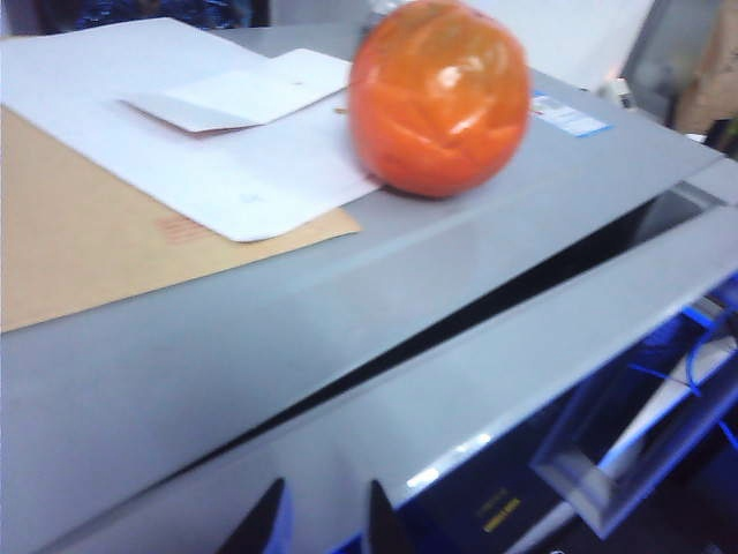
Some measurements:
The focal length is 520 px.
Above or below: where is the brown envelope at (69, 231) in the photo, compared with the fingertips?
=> above
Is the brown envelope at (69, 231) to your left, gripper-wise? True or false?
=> true
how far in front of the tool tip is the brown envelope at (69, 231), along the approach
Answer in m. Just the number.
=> 0.090
